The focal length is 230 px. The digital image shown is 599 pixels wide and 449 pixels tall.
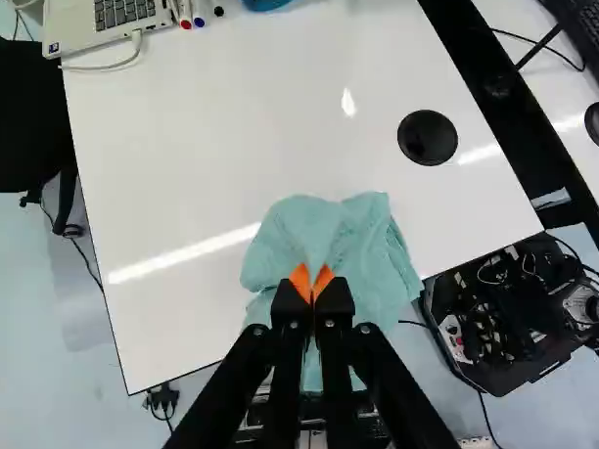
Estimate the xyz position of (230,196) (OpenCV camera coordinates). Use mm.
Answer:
(-97, -40, 341)

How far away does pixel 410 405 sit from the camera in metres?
0.085

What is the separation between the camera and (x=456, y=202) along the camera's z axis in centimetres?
31.9

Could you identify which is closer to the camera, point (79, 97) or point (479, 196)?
point (479, 196)

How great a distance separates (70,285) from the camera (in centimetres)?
113.8

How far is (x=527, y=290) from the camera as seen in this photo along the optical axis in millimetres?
785

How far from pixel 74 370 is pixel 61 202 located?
0.753 metres

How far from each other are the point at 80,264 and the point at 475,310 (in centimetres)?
173.4

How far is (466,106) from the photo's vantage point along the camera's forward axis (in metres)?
0.347

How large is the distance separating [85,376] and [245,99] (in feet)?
4.638

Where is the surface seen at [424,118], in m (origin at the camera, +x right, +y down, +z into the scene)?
(0.188, -0.159, 0.346)

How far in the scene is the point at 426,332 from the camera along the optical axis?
3.263 ft

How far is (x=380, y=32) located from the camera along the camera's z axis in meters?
0.380

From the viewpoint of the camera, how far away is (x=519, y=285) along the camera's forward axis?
818 mm

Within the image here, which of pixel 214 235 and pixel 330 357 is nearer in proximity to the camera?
pixel 330 357

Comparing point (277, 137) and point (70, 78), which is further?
point (70, 78)

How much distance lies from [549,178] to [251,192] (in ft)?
1.537

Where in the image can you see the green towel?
[361,242]
